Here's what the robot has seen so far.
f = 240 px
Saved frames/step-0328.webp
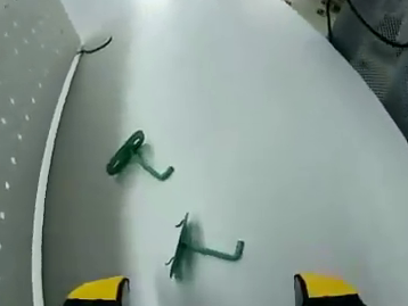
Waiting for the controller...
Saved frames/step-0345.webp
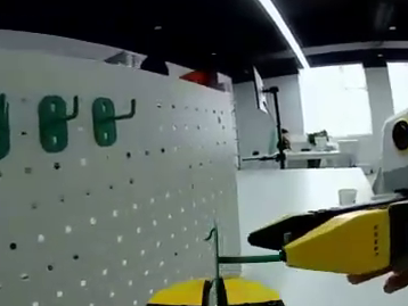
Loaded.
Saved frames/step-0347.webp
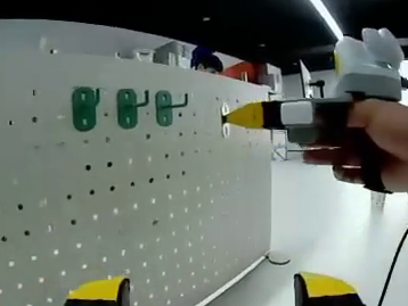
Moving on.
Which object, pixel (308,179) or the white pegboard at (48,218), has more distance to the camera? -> pixel (308,179)
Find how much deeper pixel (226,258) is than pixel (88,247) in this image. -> 17.3 centimetres
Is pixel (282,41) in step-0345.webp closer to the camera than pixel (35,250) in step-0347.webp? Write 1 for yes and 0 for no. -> 0
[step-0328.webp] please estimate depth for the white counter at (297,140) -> 18.9 centimetres
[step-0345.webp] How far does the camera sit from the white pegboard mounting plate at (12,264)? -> 11.8 centimetres
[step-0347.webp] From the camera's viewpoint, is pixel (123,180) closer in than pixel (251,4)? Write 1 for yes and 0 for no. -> 1
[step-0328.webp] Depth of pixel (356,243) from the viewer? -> 13.7 centimetres
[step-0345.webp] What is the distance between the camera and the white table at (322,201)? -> 91.1 centimetres
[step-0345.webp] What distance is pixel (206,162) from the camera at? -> 35.3 centimetres
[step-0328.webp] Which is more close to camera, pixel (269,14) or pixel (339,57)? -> pixel (339,57)
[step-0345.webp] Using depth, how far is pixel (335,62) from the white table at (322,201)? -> 509.6 centimetres
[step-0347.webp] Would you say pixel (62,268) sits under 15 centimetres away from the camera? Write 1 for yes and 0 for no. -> 0
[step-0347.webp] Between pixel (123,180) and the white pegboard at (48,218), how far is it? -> 9.3 centimetres
